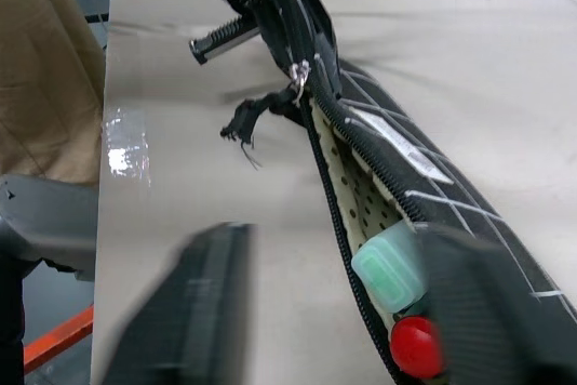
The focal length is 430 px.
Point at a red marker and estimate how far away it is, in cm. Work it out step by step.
Location: (417, 345)
Opposite edges: (409, 317), (421, 379)
Apparent size = √((421 - 409)² + (379 - 317)²) = 63 px
Physical size ≈ 1.7 cm
Distance from the camera = focal length × physical size / apparent size = 430 × 1.7 / 63 = 11.6 cm
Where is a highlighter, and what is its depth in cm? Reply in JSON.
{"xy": [389, 268], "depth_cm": 12.9}
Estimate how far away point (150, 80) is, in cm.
32.7
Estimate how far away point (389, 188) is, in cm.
14.2
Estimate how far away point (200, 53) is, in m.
0.260
